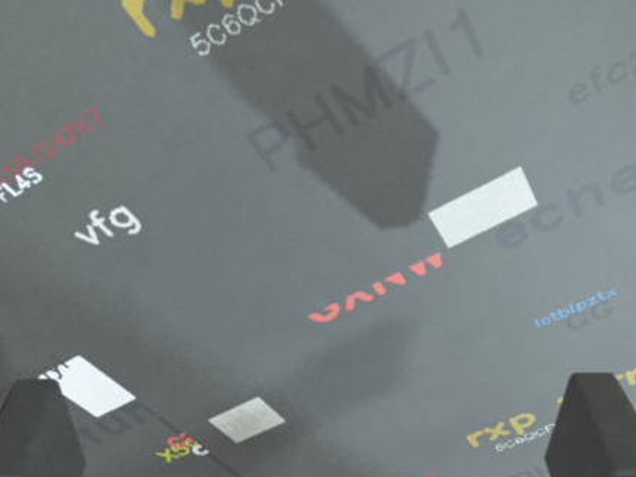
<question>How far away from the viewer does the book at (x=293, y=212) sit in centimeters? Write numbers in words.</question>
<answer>Eleven centimetres</answer>
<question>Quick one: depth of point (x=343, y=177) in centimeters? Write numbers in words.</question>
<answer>Eleven centimetres</answer>
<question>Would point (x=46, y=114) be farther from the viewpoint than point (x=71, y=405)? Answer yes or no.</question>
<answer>No</answer>
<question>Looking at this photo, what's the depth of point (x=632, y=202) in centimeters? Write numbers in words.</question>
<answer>Twelve centimetres</answer>
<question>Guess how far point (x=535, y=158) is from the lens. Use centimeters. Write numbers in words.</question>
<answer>Eleven centimetres</answer>
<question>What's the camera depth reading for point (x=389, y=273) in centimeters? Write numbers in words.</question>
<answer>Twelve centimetres</answer>
